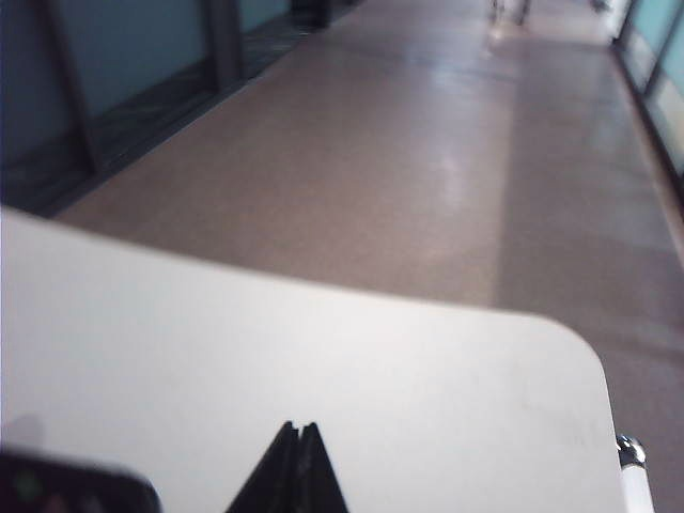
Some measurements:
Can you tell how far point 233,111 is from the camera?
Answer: From where the picture was taken, point 233,111 is about 2313 mm away.
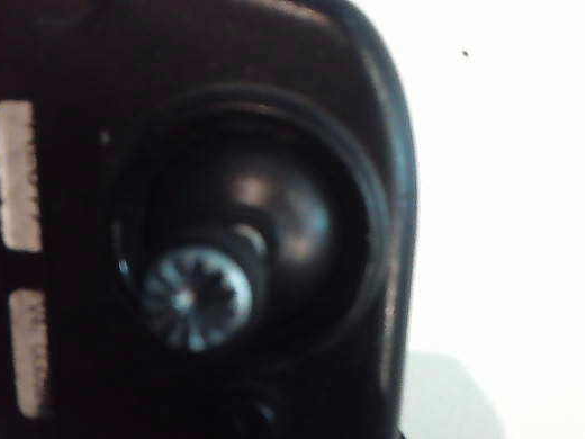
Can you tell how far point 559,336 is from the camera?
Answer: From where the picture was taken, point 559,336 is about 101 mm away.
